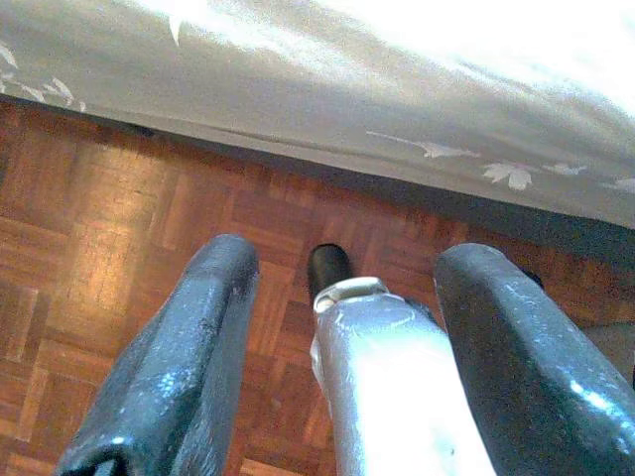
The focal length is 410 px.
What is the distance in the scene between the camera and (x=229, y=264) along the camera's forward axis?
0.081m

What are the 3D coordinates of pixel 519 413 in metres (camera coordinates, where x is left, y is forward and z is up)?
(-0.033, 0.064, -0.028)

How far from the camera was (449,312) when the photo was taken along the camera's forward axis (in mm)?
98

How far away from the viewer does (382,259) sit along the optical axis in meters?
0.699

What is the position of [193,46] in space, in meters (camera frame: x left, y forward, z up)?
(0.076, 0.246, 0.118)

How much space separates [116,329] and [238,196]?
32.3 centimetres

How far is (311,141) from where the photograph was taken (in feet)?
1.107

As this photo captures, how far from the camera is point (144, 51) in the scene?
26.3 cm

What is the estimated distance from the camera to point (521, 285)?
74mm

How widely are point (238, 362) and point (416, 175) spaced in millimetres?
313

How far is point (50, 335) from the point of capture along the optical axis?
717mm

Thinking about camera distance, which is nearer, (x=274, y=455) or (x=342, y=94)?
(x=342, y=94)

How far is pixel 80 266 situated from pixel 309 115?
0.609 metres

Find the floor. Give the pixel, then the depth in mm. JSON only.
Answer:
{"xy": [89, 249], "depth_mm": 711}

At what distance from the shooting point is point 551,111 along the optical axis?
22.8 cm

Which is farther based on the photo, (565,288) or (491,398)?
(565,288)

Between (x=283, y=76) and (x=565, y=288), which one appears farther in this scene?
(x=565, y=288)

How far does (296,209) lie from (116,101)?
37.8cm
